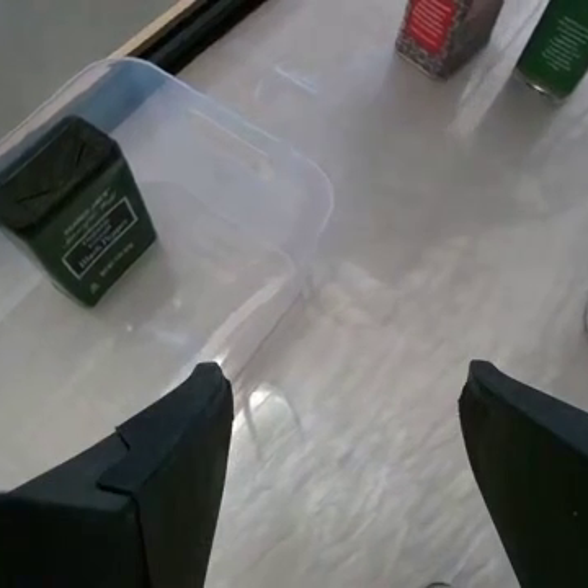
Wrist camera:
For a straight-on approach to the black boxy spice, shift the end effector 107 millimetres to the left and 15 millimetres up.
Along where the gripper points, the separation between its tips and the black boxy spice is 129 millimetres.
